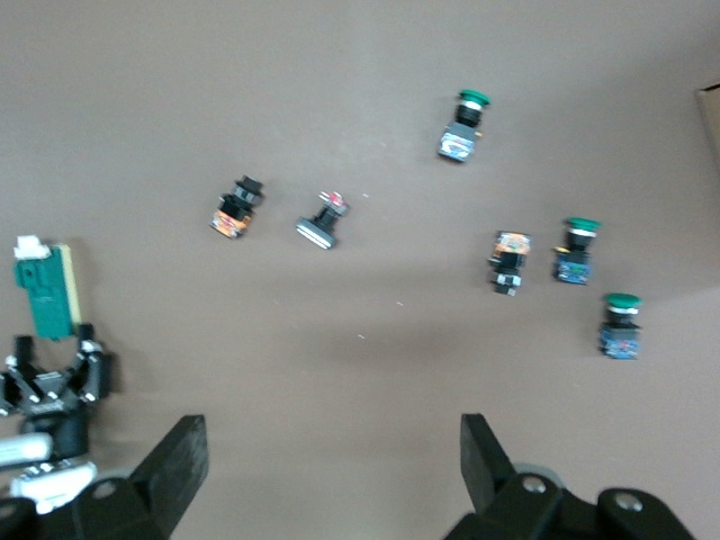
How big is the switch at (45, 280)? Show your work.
Physical span ≈ 13.8 cm
Edge pixels: (38, 236), (55, 339)
Span in pixels = √((55 − 38)² + (339 − 236)²) = 104 px
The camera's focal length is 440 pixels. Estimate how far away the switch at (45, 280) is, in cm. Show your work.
Distance from the camera = focal length × physical span ÷ span in pixels = 440 × 13.8 ÷ 104 = 58.4 cm
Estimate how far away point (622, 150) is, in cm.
52.1
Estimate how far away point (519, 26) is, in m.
0.506
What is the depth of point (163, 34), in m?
0.529
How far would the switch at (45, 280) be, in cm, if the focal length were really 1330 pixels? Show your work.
Distance from the camera = focal length × physical span ÷ span in pixels = 1330 × 13.8 ÷ 104 = 176.5 cm
